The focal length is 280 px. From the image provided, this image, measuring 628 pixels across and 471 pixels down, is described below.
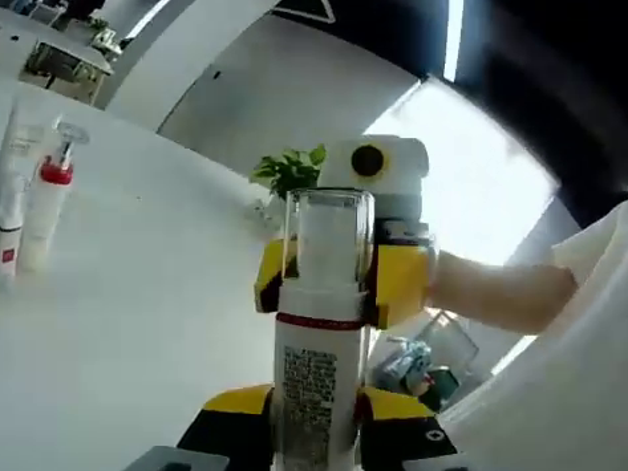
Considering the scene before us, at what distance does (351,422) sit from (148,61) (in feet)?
9.385

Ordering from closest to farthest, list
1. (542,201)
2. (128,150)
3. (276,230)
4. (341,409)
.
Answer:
1. (341,409)
2. (128,150)
3. (276,230)
4. (542,201)

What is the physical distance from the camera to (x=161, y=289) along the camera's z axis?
1.215ft

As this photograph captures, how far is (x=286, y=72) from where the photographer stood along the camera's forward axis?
2.791m

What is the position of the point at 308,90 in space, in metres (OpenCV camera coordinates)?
(-0.063, -1.543, 2.706)

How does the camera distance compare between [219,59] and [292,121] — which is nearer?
[292,121]

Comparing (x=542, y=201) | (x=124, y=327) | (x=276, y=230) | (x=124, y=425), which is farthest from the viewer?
(x=542, y=201)

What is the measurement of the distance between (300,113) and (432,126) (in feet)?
4.316

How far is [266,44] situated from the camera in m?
2.892

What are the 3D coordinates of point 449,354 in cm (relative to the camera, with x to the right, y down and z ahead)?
(93.1, 80.4, 163.8)

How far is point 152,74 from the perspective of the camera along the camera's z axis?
77.90 inches

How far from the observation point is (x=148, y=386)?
0.226m

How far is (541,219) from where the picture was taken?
2100mm

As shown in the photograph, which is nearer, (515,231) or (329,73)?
(515,231)

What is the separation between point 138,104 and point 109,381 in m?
2.809

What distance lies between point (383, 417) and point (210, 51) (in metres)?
3.088

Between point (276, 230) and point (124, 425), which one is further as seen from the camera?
point (276, 230)

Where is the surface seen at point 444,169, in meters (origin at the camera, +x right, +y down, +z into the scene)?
(1.195, -0.636, 2.358)

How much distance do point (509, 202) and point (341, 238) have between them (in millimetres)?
2824

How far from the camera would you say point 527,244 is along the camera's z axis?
212.4cm

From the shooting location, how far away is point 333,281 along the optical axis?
81mm

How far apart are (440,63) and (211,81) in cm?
267.5

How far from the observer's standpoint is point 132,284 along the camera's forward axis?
329 mm
